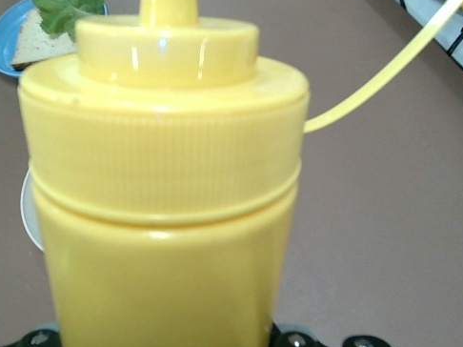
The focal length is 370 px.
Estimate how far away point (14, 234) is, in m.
0.43
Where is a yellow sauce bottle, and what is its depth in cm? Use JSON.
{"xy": [163, 132], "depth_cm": 6.1}
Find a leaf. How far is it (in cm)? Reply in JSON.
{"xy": [74, 0], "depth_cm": 57.0}
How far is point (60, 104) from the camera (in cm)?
6.2
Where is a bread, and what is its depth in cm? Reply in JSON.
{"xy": [36, 46], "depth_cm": 56.2}
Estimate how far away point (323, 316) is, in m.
0.34
